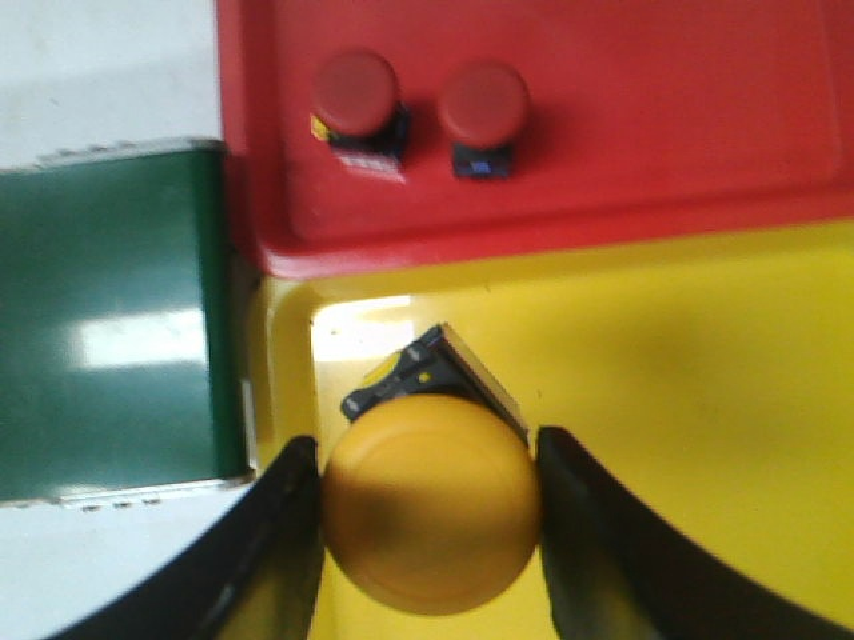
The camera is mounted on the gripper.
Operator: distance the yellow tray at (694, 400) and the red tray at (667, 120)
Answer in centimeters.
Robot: 14 cm.
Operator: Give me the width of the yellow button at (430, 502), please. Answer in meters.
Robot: 0.03 m.
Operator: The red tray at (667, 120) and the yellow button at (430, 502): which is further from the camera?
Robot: The red tray.
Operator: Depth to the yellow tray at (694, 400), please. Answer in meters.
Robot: 0.33 m.
